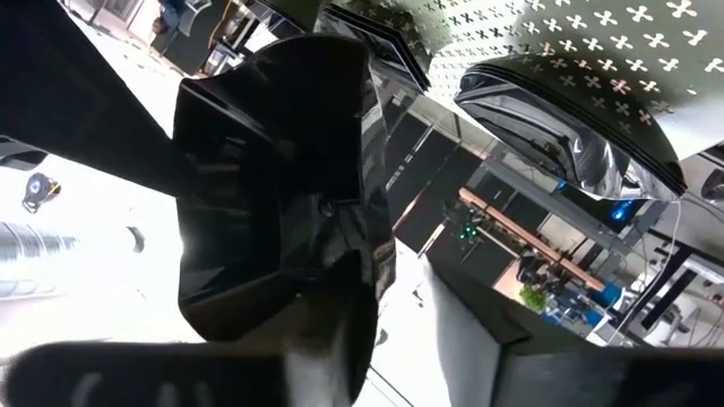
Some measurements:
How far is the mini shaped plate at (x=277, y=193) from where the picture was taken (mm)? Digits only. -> 129
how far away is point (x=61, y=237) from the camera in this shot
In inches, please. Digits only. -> 102.6
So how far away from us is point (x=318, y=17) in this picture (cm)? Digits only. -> 25.0
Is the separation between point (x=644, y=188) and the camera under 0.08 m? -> no
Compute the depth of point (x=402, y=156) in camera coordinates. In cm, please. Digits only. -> 479.7
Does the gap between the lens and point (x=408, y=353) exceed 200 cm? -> yes
